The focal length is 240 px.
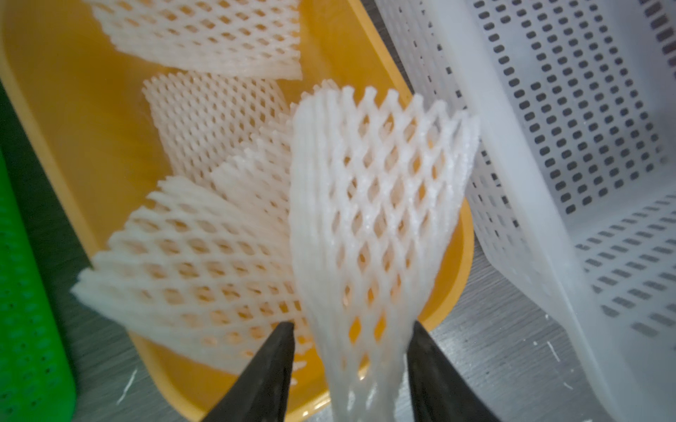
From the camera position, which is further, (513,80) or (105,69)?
(513,80)

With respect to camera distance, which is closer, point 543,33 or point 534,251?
point 534,251

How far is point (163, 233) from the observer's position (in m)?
0.104

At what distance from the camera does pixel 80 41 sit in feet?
0.436

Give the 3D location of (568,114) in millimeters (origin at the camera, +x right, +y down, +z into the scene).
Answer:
(186, -69, 195)

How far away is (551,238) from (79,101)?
0.226m

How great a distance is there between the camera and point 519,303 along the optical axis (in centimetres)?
18.2

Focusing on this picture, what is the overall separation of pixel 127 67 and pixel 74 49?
2.3 cm

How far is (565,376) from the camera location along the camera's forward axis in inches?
7.12

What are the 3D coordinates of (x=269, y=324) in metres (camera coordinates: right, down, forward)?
(-0.035, 0.053, 0.110)

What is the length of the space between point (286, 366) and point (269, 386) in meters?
0.018

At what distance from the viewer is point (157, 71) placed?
15.6cm

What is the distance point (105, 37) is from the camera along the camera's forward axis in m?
0.140

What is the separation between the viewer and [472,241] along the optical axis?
0.114 meters

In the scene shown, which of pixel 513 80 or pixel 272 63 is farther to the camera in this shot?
pixel 513 80

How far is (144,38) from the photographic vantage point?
0.408ft

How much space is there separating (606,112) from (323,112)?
256 mm

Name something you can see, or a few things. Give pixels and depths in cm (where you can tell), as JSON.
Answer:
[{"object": "yellow tub", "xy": [73, 128], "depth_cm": 11.7}, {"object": "white foam net", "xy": [373, 204]}]
